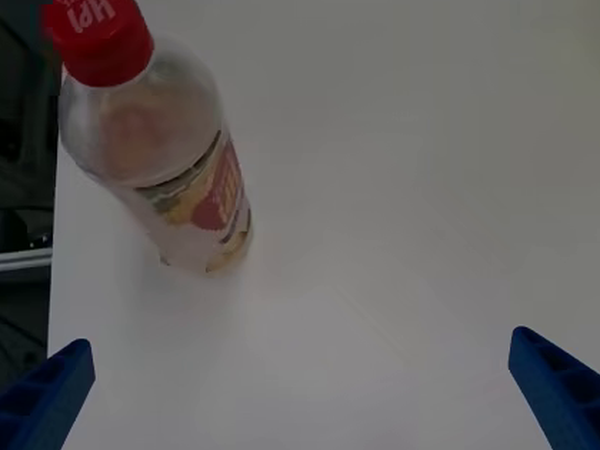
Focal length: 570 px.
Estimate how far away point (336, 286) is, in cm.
34.7
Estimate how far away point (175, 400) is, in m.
0.318
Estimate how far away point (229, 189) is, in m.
0.281
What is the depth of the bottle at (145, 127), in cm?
22.6
